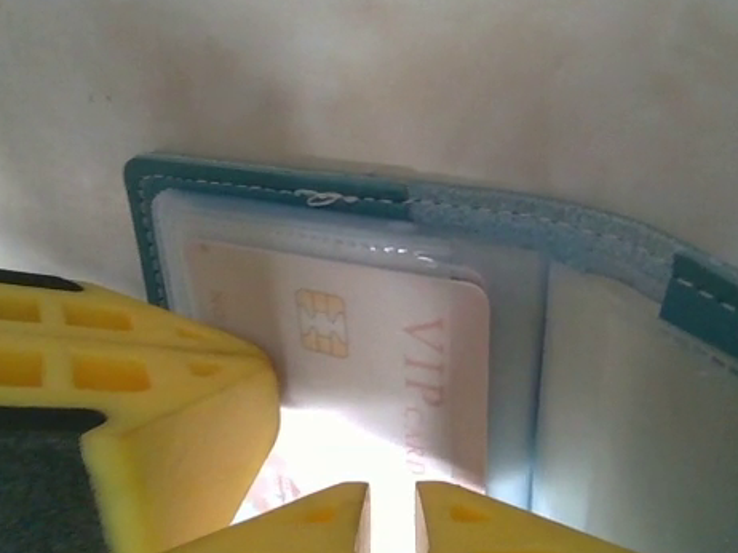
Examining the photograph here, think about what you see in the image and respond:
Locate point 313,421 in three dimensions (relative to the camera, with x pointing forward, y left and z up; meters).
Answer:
(0.111, 0.010, -0.025)

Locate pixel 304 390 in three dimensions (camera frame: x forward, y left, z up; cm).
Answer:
(10.9, 1.1, -2.0)

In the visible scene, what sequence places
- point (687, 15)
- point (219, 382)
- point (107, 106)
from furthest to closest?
point (107, 106) → point (219, 382) → point (687, 15)

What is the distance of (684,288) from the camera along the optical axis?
7.9 centimetres

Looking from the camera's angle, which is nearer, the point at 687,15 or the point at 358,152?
the point at 687,15

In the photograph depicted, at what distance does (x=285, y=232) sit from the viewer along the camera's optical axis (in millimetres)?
100

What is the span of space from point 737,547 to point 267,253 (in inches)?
3.21

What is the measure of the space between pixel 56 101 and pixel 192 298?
5.0 centimetres

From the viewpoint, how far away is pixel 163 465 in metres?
0.079

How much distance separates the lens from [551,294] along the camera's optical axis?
86mm

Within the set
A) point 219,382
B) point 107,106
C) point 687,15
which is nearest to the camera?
point 687,15

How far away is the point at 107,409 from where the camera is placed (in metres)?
0.077

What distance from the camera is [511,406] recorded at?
0.093 meters

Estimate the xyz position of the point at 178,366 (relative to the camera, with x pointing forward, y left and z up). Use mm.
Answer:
(93, 28, -13)

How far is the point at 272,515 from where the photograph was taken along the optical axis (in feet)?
0.258

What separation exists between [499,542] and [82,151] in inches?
4.29

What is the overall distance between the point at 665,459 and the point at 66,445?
3.02 inches

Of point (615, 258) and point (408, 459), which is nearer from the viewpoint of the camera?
point (615, 258)

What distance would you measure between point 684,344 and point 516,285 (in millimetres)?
23

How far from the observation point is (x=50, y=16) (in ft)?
0.387

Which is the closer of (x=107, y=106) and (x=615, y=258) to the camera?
(x=615, y=258)

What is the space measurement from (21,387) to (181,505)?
1.00 inches

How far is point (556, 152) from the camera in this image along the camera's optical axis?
3.29 inches
